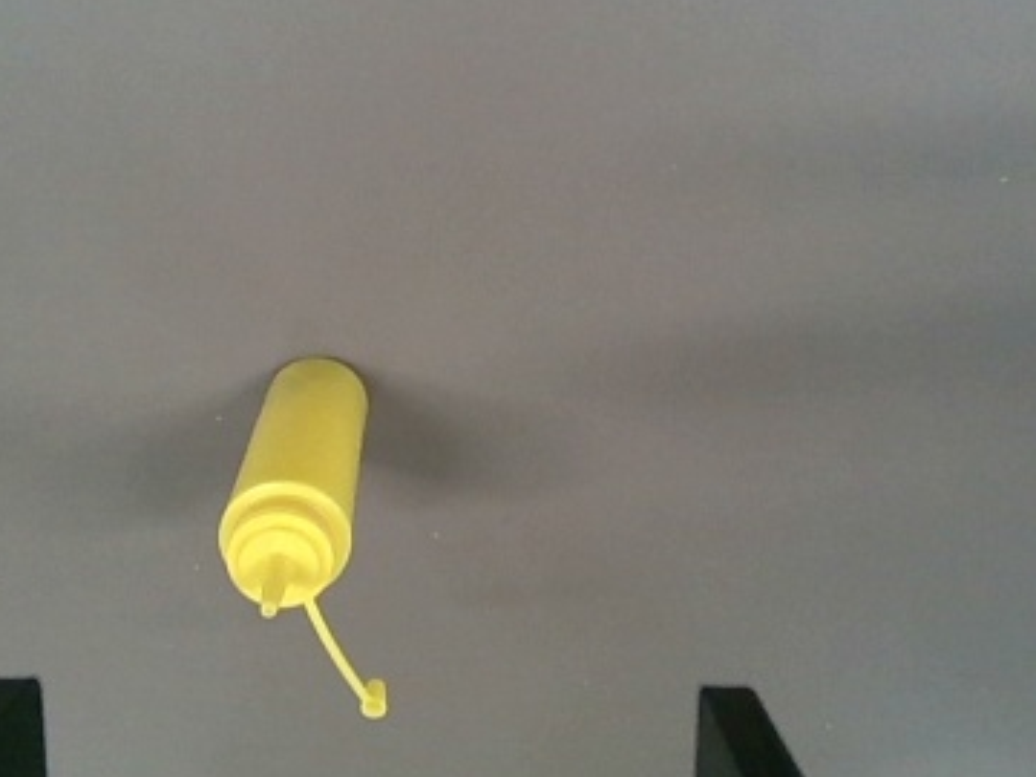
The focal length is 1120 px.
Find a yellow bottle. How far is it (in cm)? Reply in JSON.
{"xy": [289, 513], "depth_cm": 39.2}
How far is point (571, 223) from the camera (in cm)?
50.6
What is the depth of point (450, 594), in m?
0.568
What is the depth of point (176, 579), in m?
0.561
